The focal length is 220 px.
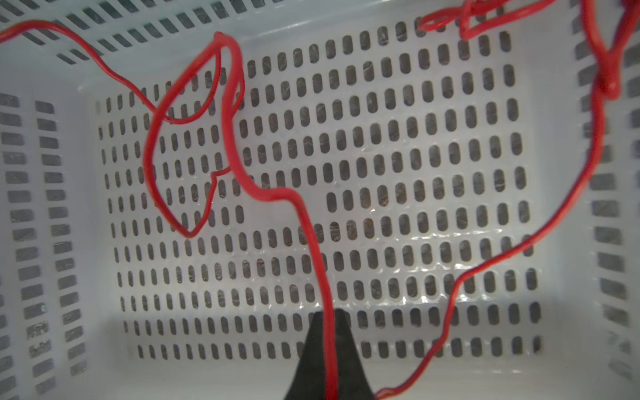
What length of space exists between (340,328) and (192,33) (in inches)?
6.24

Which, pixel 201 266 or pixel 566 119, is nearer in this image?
pixel 566 119

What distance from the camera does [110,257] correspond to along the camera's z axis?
15.3 cm

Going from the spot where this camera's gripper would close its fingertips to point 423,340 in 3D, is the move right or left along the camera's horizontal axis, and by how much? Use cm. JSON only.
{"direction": "right", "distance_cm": 5.5}

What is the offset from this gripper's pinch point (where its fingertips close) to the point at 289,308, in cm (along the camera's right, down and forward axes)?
(-2.0, 1.1, 3.9)

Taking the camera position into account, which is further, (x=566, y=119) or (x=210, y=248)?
(x=210, y=248)

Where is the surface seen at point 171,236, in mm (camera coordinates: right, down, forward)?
(-98, 24, 145)

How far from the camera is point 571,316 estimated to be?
4.32 inches

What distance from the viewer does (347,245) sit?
12.6cm

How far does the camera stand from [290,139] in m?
0.129

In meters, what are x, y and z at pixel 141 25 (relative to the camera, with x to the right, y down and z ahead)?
(-0.099, -0.086, 0.121)

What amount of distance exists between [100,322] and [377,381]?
7.11 inches

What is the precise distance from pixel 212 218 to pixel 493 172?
0.160 metres

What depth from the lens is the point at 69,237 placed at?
0.463 feet

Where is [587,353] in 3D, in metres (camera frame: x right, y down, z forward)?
(0.124, 0.069, 0.105)

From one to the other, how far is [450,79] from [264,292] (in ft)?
0.500

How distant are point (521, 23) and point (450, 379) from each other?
0.174 m

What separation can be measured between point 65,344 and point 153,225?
81 millimetres

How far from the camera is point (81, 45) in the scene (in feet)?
0.419

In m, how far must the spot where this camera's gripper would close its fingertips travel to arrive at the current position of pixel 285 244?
0.051

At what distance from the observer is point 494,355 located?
0.383 feet

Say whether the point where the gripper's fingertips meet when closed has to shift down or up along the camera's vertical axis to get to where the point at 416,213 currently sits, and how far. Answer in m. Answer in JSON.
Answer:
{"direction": "up", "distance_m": 0.042}

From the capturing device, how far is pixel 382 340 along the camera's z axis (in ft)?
0.410

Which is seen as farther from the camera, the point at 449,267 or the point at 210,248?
the point at 210,248

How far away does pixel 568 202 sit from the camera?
10.0 centimetres
